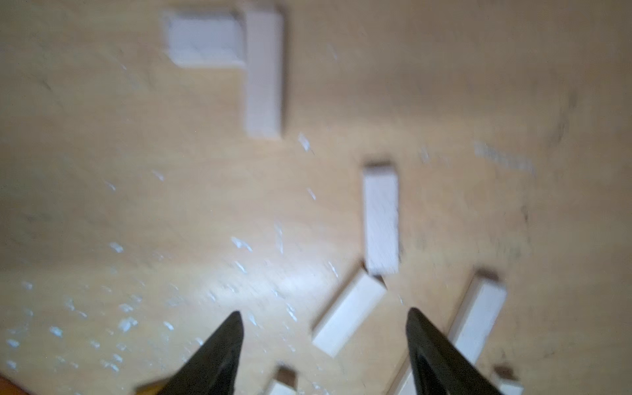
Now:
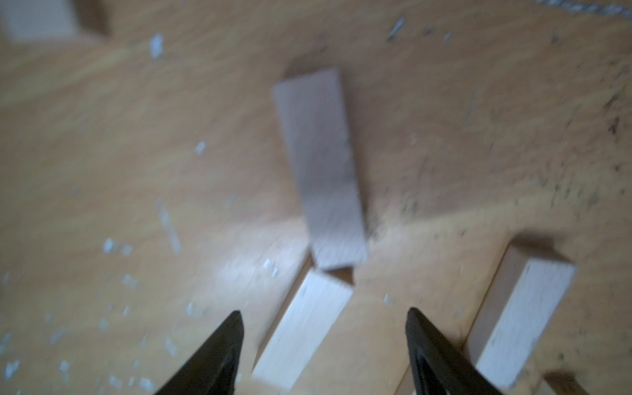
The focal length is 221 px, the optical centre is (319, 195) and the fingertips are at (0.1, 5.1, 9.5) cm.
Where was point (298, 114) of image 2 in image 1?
[375, 191]
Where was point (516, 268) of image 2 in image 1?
[476, 289]
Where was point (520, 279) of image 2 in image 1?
[478, 296]
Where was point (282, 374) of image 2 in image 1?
[331, 345]
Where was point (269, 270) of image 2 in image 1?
[333, 273]
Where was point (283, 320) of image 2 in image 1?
[341, 306]
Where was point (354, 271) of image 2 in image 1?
[385, 279]
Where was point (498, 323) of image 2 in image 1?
[465, 324]
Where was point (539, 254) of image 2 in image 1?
[489, 282]
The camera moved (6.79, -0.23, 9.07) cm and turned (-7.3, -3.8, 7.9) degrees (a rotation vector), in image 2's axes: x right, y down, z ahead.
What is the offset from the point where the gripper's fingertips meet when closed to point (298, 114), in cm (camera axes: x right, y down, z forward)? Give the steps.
Match in image 1: (375, 191)
Lens distortion: small
Corrected for the turn = (375, 191) rotated by (7.3, 3.8, -7.9) degrees = (389, 153)
Disparity in x = 389 − 298 = 91 px
Pixels from centre = 389 − 319 = 70 px
Depth = (focal length × move right − pixels from centre × move ahead) / disparity = (221 × 6.79 − 70 × 9.07) / 91 = (1500.59 − 634.9) / 91 = 865.69 / 91 = 9.5 cm
Right of the camera ≈ -0.9 cm
Down from the camera ≈ -3.3 cm
Offset = (right, down, depth) − fingertips = (-0.9, -3.3, 9.5) − (0.1, 5.1, 9.5) = (-1.0, -8.4, 0.0) cm
Is that point where the fingertips would close? no
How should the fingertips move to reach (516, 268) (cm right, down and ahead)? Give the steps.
Match in image 1: (476, 289)
Lens distortion: small, but non-square pixels can throw off triangulation
Depth ≈ 12.2 cm
Right of the camera ≈ 10.9 cm
Down from the camera ≈ 3.7 cm
Offset = (right, down, depth) − fingertips = (10.9, 3.7, 12.2) − (0.1, 5.1, 9.5) = (10.8, -1.4, 2.7) cm
Is that point where the fingertips would close? no
